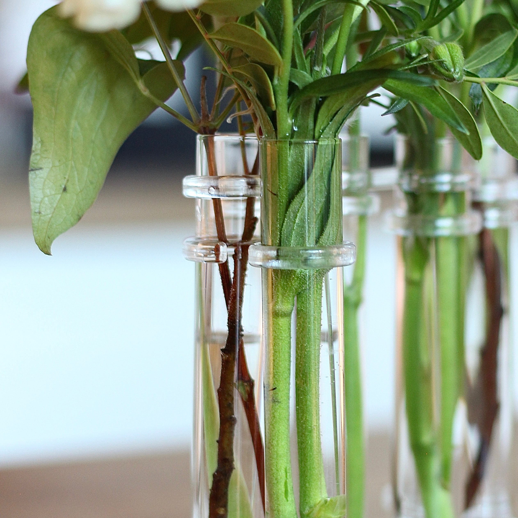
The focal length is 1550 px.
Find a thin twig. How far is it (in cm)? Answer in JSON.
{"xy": [488, 362], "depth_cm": 68.9}
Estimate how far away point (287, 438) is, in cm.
56.5
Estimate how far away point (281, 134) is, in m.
0.552
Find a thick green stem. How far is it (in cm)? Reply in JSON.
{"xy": [281, 468], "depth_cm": 56.7}
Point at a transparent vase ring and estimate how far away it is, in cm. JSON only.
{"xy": [302, 257], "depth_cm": 55.4}
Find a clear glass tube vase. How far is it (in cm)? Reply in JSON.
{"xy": [305, 415], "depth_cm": 56.4}
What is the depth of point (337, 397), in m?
0.574
